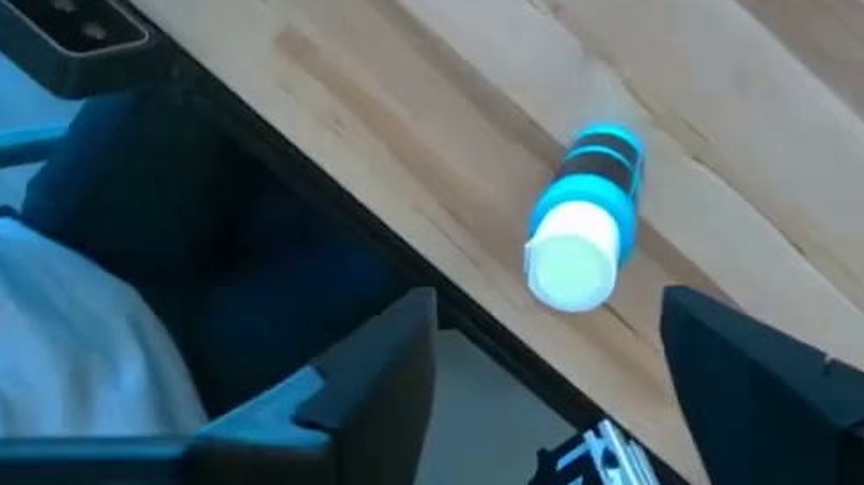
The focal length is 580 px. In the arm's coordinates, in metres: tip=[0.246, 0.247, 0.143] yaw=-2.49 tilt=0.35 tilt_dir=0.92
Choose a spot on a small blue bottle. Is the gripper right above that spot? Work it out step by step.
Small blue bottle: pixel (583, 222)
Spot straight below the gripper: (651, 107)
Gap right in the picture: about -0.008 m
Gap up in the picture: about -0.012 m
Picture right, in the arm's axes = (cos(yaw), sin(yaw)) = (cos(-2.49), sin(-2.49)) = (-0.795, -0.606)
Picture up, in the arm's axes = (-sin(yaw), cos(yaw)) = (0.606, -0.795)
Move = gap right * picture right + gap up * picture up = -0.008 * (-0.795, -0.606) + (-0.012) * (0.606, -0.795) = (-0.001, 0.014) m
Target = tip + move = (0.246, 0.247) + (-0.001, 0.014) = (0.245, 0.261) m
Distance to move = sqrt((-0.001)^2 + 0.014^2) = 0.014 m
Lined up (within 0.02 m)? 0.014 < 0.02, so yes
